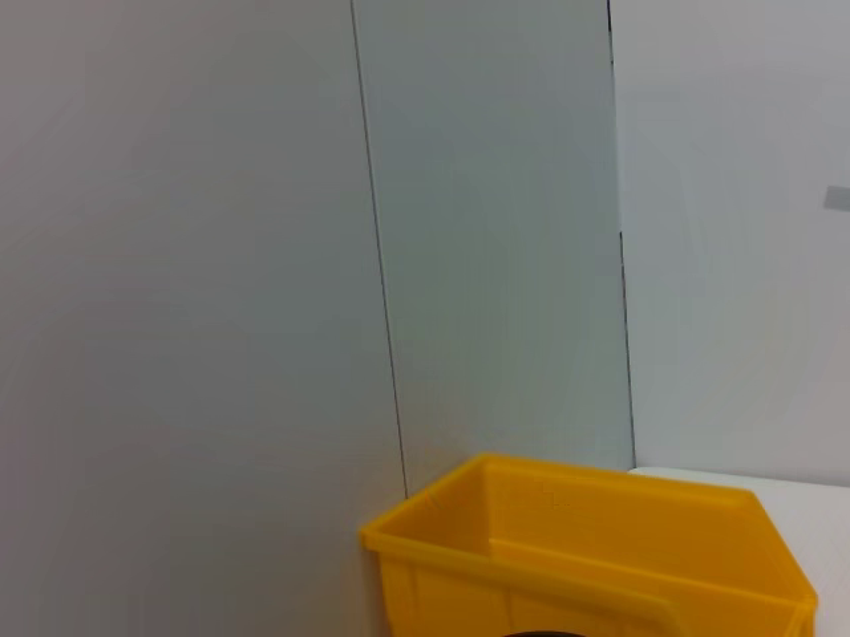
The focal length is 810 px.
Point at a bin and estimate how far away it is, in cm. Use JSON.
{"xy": [514, 544], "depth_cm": 56.0}
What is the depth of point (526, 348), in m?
0.641
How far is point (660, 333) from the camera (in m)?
0.811
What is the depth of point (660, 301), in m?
0.802
